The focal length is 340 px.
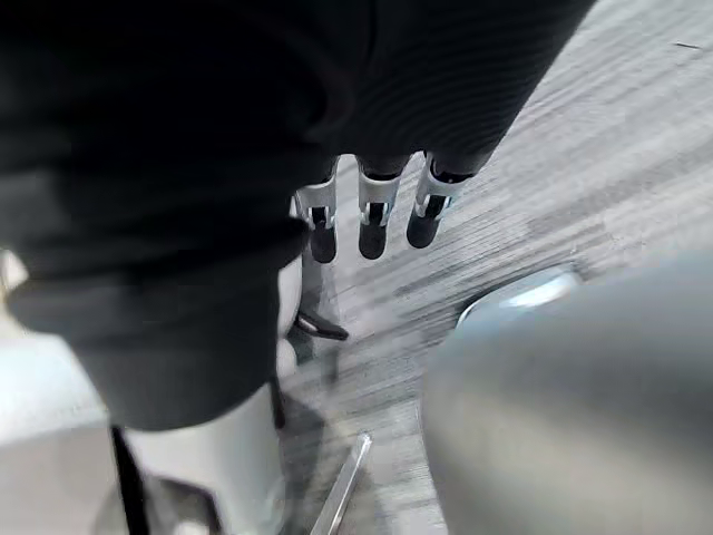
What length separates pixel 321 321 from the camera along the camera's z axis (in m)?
0.677

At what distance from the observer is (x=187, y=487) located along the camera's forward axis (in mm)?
89

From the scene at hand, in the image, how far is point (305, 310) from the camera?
0.710m

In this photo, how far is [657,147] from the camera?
471mm

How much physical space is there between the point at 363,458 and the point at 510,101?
0.670 meters

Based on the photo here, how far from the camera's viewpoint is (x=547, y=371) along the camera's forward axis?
0.073m

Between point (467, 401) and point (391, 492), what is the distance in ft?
2.048

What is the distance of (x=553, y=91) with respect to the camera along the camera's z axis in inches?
20.90

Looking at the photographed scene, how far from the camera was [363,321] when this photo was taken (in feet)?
2.141

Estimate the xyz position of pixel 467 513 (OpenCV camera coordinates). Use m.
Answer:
(0.029, 0.056, 0.081)

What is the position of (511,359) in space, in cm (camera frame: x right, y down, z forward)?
(4.0, 1.9, 8.2)

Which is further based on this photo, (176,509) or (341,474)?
(341,474)

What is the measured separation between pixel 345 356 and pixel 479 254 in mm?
313

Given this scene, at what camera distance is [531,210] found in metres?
0.530

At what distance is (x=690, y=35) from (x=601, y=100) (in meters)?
0.145

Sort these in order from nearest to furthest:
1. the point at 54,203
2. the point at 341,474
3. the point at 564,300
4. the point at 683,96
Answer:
the point at 54,203 < the point at 564,300 < the point at 683,96 < the point at 341,474

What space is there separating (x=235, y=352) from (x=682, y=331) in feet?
0.276

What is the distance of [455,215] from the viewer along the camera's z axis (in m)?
0.582

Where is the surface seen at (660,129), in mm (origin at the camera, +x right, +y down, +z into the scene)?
(449, -217, 471)

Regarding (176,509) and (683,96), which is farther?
(683,96)

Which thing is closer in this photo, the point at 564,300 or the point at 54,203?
the point at 54,203

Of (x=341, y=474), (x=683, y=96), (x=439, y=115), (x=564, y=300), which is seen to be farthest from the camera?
(x=341, y=474)

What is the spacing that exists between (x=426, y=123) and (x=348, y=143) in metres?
0.015
